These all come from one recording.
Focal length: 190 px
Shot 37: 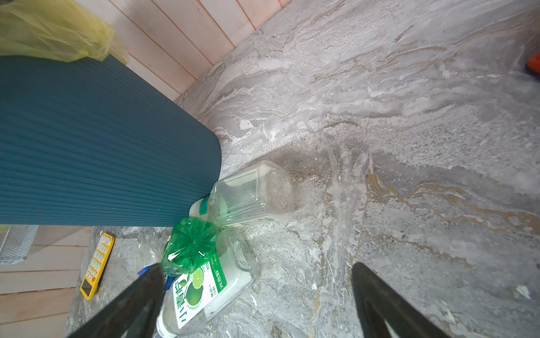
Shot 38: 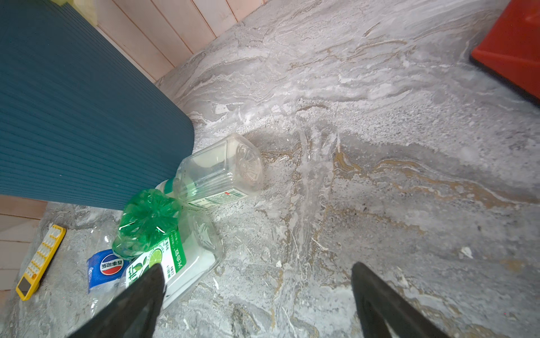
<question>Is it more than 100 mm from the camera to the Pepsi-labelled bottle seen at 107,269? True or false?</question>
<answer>True</answer>
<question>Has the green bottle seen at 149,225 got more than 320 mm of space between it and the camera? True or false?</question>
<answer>False</answer>
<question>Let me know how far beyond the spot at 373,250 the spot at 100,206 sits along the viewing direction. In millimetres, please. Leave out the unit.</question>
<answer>118</answer>
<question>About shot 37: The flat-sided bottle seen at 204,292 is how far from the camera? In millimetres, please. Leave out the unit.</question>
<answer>226</answer>
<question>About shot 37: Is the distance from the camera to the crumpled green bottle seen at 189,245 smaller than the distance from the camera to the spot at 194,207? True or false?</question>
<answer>True</answer>
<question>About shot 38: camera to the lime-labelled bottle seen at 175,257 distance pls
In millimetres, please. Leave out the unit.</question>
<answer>202</answer>
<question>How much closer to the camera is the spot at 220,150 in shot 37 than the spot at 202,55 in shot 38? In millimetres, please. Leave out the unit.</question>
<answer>86</answer>
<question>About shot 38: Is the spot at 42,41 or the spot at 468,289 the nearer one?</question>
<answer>spot at 468,289</answer>
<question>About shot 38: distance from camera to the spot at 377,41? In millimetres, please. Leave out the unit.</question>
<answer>228</answer>
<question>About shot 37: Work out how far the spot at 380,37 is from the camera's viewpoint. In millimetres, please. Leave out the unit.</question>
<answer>237</answer>
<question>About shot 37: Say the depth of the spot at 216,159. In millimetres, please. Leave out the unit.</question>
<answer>333</answer>
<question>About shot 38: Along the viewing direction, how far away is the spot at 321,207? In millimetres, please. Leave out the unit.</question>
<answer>190</answer>
